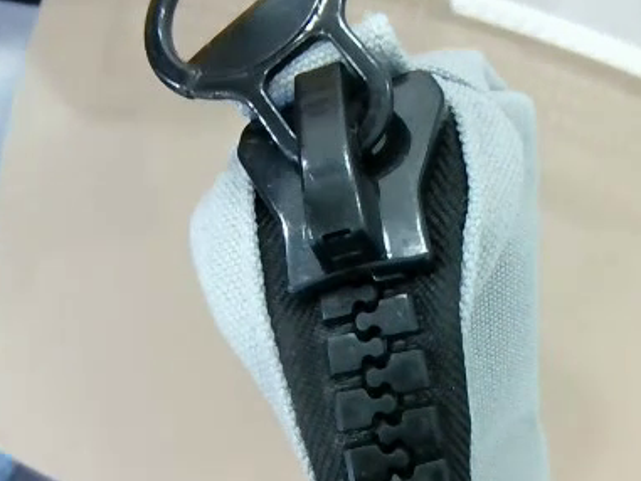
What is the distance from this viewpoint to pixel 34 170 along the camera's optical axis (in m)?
0.44

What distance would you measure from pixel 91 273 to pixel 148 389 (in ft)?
0.32

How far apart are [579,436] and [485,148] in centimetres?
36.1

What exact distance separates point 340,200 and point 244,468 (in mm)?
397

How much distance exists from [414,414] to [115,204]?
0.39 metres

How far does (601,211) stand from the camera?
1.215 ft

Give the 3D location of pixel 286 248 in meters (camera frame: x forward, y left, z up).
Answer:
(0.090, 0.005, -0.001)

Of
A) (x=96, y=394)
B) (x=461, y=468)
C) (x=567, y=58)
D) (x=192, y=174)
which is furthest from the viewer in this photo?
(x=96, y=394)

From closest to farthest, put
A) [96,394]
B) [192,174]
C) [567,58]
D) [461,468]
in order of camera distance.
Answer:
[461,468] < [567,58] < [192,174] < [96,394]

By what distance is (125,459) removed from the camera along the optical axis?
0.46 meters

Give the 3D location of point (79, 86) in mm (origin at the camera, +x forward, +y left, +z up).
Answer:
(428, 181, 118)

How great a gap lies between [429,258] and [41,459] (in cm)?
50.3

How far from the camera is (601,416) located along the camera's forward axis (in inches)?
15.03

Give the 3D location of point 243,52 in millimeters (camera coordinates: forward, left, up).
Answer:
(99, 13, 32)

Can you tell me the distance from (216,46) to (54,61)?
39.4 cm

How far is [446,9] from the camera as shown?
0.38 metres

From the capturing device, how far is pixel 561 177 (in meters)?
0.37

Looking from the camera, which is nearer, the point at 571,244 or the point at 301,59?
the point at 301,59

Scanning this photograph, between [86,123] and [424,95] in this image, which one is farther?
[86,123]

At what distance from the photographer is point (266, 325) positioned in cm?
9.3

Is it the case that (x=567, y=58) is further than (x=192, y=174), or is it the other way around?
(x=192, y=174)

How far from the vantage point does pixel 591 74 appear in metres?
0.36

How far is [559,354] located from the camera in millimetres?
383
